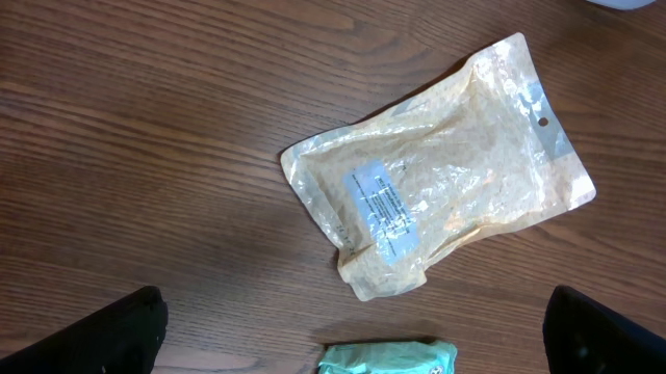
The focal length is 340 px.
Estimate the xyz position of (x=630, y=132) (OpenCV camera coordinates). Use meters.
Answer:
(0.303, -0.057, 0.341)

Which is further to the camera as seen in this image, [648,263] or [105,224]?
[648,263]

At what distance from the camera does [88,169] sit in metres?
0.24

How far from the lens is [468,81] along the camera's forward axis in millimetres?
282

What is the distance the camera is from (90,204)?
0.781ft

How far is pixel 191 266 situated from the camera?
0.26 m

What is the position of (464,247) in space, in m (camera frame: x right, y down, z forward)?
(0.118, 0.054, 0.306)

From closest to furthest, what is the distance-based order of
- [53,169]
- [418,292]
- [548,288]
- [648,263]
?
1. [53,169]
2. [418,292]
3. [548,288]
4. [648,263]

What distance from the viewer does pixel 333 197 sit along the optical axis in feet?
0.85

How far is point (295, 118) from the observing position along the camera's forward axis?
10.49 inches

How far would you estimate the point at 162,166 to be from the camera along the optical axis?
0.25m

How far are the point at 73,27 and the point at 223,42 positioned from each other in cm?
9.9

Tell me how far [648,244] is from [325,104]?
37.4 cm

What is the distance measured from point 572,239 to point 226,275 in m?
0.33

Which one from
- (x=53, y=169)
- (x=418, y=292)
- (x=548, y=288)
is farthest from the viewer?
(x=548, y=288)

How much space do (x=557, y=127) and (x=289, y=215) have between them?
0.24m

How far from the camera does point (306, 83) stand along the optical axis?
26.7cm

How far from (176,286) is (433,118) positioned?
0.789 feet

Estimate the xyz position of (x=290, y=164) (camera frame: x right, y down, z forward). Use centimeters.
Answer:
(-3.3, -1.8, 26.2)

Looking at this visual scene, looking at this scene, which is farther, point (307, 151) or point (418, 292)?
point (418, 292)

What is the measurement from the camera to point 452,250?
30.2cm

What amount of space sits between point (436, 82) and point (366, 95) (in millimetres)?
64
